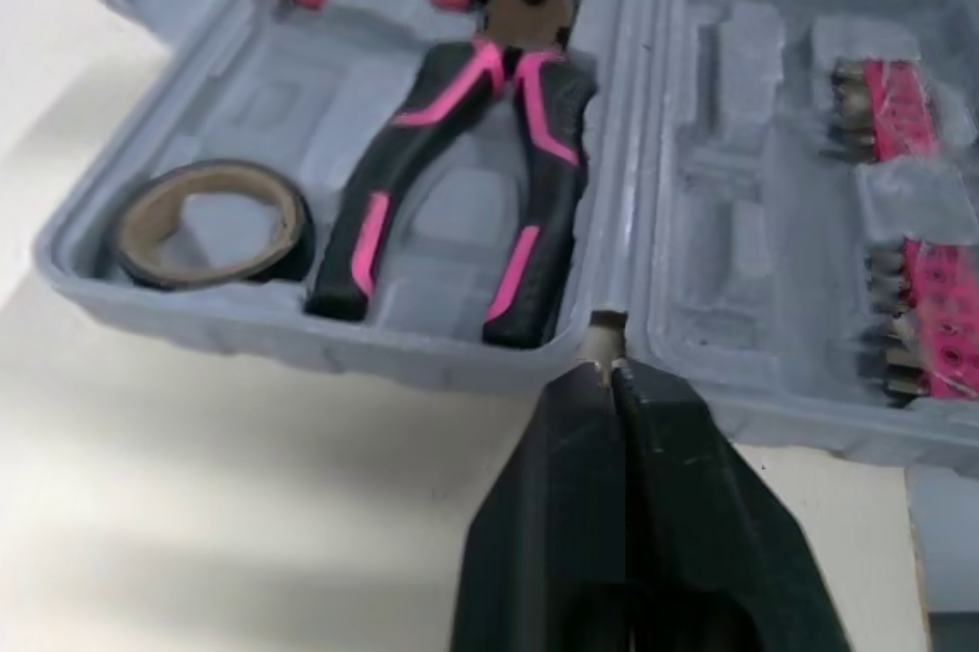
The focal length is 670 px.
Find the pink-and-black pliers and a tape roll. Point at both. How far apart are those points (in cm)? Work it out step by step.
Pink-and-black pliers: at (518, 46), depth ~ 20.4 cm
Tape roll: at (151, 221), depth ~ 15.9 cm
Difference across the image ~ 10.6 cm
Depth difference = 20.4 - 15.9 = 4.5 cm
Total distance = sqrt(difference across the image**2 + depth difference**2) = sqrt(10.6**2 + 4.5**2) = 11.5 cm
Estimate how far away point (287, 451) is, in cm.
14.1
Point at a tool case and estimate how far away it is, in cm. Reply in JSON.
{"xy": [723, 234], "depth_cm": 17.6}
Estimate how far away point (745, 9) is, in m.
0.225
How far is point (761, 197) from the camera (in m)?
0.188
